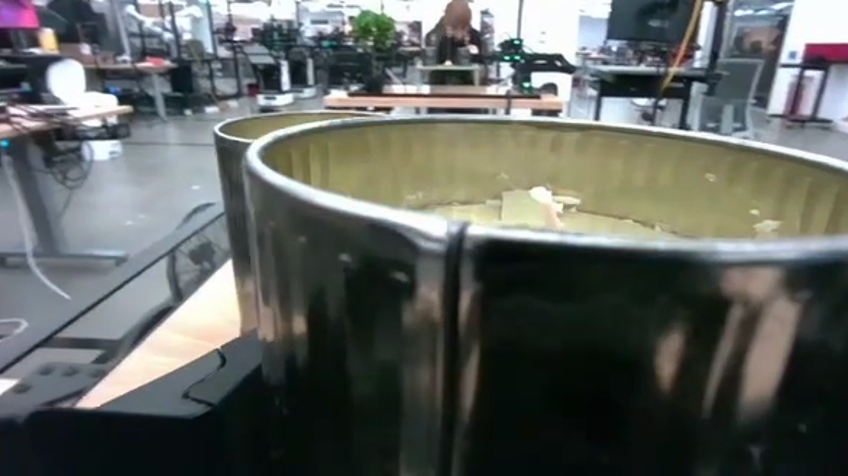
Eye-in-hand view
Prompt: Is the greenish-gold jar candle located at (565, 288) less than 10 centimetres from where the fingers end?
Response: yes

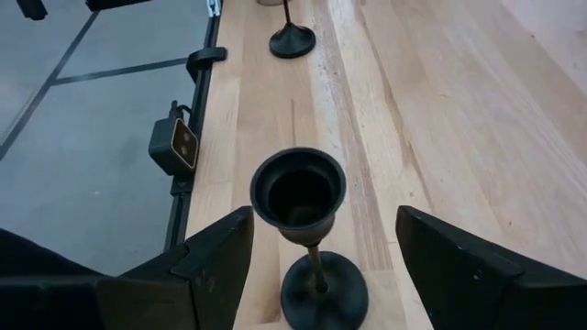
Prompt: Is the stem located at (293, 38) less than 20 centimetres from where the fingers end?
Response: no

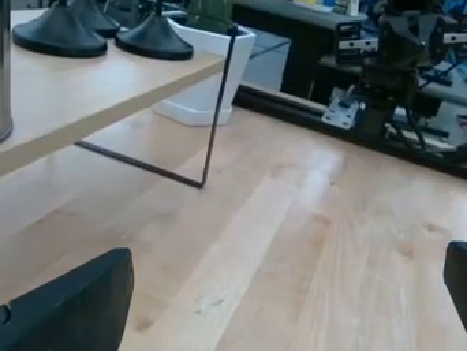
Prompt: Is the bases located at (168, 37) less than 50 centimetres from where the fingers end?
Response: yes

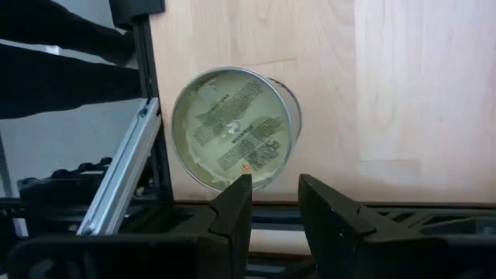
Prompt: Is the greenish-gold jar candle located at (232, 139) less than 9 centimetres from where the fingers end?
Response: yes

